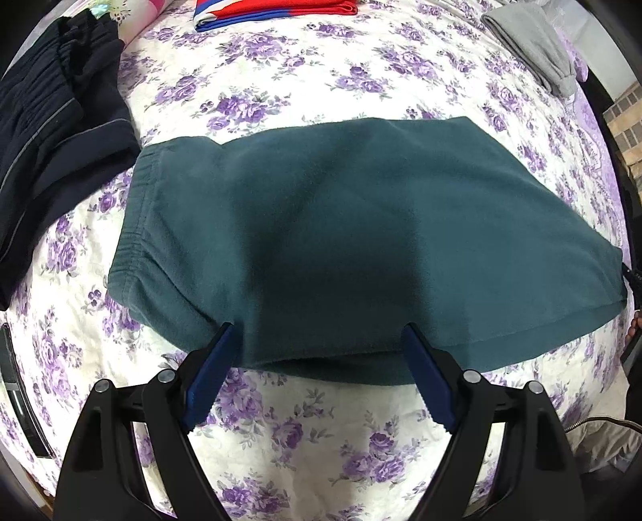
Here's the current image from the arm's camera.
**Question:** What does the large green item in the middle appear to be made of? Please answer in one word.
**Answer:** Fabric

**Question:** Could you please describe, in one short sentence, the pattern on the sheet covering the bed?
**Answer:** The sheet has purple flowers printed on a white background.

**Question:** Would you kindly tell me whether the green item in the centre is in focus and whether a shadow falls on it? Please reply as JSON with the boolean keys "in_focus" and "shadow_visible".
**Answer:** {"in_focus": true, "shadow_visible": true}

**Question:** does the spot at (472, 110) sit further than 10 centimetres away from the lens
**Answer:** yes

**Question:** distance camera the floral bedspread at (321, 432)
**Answer:** Roughly 12.3 centimetres.

